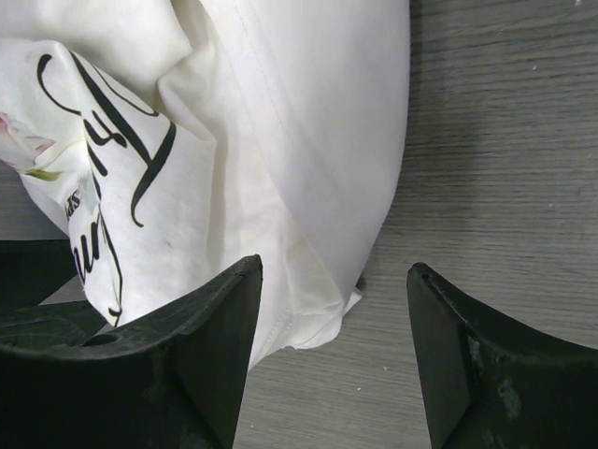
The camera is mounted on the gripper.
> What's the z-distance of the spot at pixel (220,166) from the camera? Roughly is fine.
7 inches
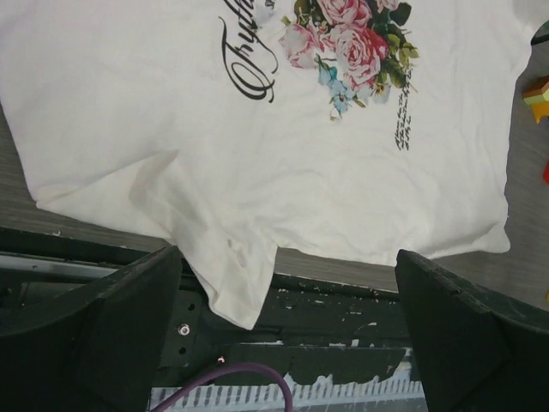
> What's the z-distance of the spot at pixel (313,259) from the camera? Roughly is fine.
16 inches
